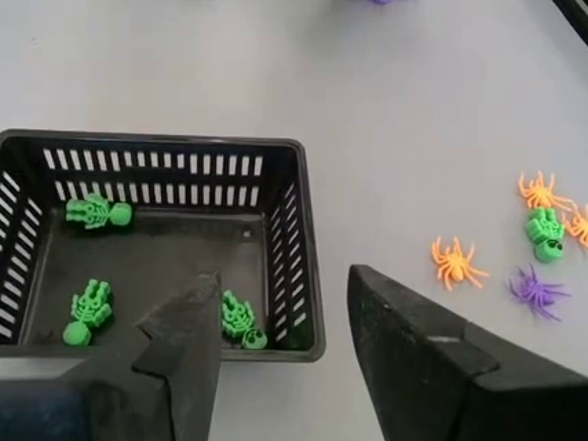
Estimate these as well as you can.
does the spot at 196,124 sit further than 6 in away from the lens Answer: Yes
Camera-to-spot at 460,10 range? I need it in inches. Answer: Close to 16.0 in.
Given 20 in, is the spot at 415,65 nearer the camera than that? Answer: Yes
